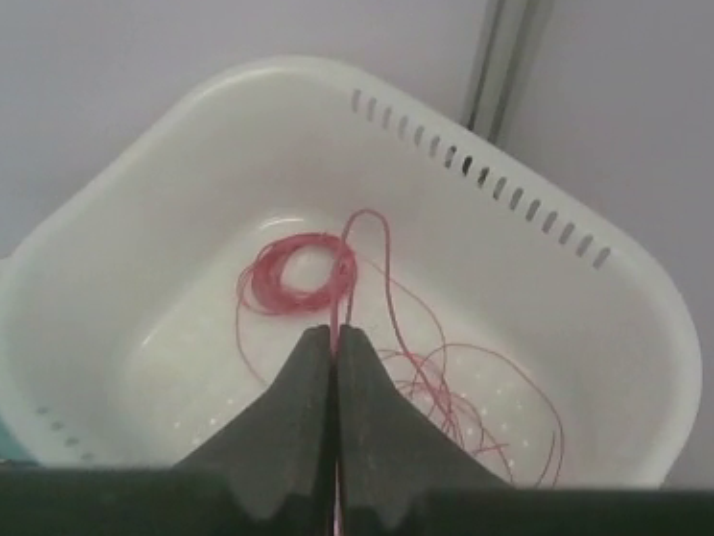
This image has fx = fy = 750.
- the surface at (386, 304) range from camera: 22.3 inches.
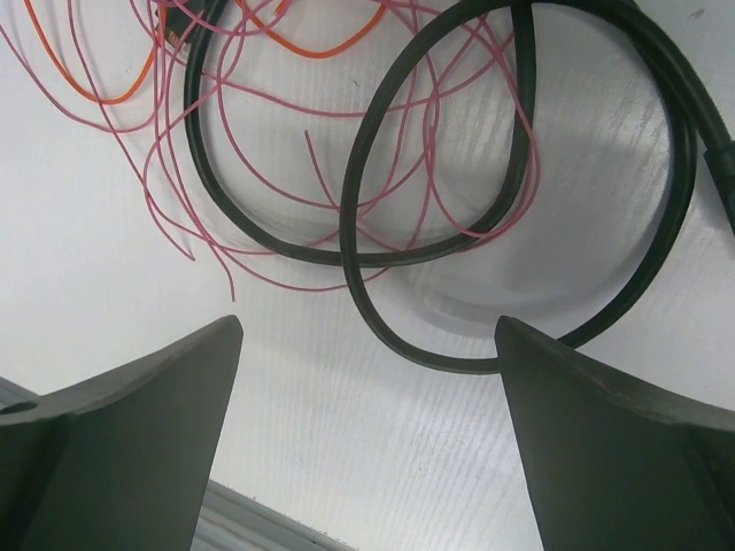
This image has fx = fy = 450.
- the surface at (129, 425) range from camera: 3.2 inches.
